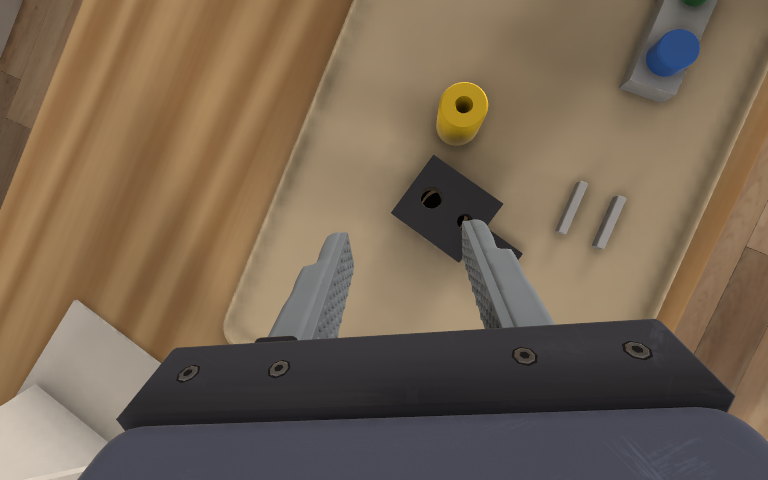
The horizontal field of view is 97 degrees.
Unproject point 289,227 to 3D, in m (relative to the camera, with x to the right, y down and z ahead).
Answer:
(-0.077, -0.010, 0.275)

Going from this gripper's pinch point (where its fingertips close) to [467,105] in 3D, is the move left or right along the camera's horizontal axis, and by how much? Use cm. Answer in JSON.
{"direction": "right", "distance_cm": 4.6}

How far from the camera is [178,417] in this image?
0.064m

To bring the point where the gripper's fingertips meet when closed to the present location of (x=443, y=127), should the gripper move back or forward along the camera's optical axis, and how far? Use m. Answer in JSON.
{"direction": "forward", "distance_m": 0.072}

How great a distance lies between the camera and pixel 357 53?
27.0 centimetres

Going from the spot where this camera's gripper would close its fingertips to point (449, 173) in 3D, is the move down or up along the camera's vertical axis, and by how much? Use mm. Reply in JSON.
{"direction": "up", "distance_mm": 46}

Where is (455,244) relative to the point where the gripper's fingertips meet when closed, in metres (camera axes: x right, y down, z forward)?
(0.036, 0.001, 0.058)

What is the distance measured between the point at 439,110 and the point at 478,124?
0.027 meters

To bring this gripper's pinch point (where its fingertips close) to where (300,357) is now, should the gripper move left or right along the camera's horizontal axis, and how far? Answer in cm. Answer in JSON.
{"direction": "left", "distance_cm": 2.9}

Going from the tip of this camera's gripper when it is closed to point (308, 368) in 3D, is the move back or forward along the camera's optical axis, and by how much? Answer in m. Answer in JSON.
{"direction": "back", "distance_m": 0.093}

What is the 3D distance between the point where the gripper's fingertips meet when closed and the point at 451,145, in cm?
13.1

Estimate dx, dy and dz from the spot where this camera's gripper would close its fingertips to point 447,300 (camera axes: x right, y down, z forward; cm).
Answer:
(3.8, 4.4, 9.8)

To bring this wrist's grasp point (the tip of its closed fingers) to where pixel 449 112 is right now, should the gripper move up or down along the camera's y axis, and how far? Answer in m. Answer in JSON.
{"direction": "up", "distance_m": 0.086}

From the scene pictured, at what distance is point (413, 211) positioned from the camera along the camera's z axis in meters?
0.225

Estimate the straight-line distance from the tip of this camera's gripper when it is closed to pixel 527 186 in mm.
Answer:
141

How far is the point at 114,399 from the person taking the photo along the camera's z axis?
29.1 centimetres

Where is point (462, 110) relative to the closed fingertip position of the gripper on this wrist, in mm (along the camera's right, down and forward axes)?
(46, -95, 79)

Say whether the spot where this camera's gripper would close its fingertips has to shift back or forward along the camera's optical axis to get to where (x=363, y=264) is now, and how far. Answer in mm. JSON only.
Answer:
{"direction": "forward", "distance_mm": 105}

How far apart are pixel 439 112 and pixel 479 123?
2.7 centimetres

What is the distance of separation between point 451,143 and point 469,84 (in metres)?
0.045
